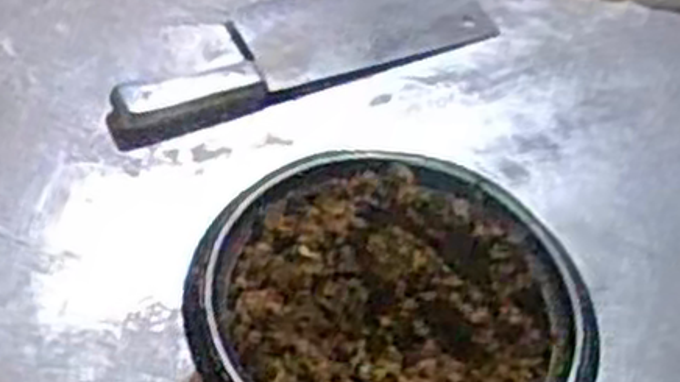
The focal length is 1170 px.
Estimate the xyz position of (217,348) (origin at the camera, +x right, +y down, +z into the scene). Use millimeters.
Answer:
(-58, 74, 546)

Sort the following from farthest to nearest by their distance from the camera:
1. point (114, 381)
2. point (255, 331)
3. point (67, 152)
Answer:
1. point (67, 152)
2. point (114, 381)
3. point (255, 331)

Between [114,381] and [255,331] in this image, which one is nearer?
[255,331]

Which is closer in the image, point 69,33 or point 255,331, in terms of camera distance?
point 255,331

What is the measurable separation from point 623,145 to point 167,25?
307 mm

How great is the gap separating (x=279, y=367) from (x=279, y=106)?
0.784 feet

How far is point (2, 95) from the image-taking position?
0.731 m

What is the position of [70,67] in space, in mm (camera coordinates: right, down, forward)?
(-177, -82, 755)

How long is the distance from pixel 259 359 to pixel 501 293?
129 millimetres

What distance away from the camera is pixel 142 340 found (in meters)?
0.635

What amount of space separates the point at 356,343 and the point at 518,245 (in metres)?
0.098

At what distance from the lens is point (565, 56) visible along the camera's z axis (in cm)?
79.8

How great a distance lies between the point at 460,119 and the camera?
2.494ft

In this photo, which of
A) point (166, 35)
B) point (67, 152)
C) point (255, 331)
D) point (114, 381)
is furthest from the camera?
point (166, 35)

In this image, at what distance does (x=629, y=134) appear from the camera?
0.770 meters

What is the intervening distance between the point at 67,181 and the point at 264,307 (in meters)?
0.199

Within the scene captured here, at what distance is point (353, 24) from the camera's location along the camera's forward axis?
0.785 m

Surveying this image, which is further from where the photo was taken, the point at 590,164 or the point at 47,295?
the point at 590,164

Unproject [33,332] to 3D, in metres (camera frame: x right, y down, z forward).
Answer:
(-0.170, 0.079, 0.632)

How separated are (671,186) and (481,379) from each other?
24.0 cm

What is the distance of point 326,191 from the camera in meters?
0.603

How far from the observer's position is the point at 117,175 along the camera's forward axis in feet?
2.338

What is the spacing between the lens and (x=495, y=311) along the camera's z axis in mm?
593
